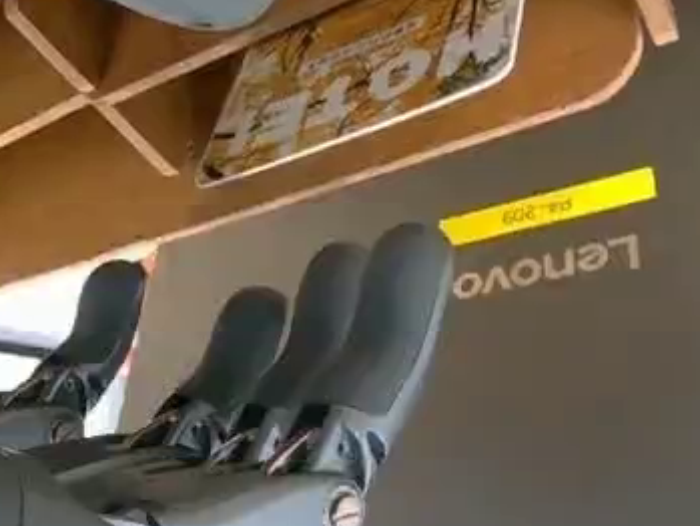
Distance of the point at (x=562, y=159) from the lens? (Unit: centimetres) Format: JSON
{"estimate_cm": 28.9}

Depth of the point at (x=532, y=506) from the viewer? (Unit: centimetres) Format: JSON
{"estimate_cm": 23.6}

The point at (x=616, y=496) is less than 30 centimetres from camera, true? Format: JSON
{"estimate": true}

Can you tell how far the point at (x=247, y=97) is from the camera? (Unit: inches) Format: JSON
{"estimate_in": 5.5}

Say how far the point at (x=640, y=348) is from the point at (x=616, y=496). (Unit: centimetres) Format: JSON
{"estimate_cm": 4.2}

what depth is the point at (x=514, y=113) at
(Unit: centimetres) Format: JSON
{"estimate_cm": 14.5}

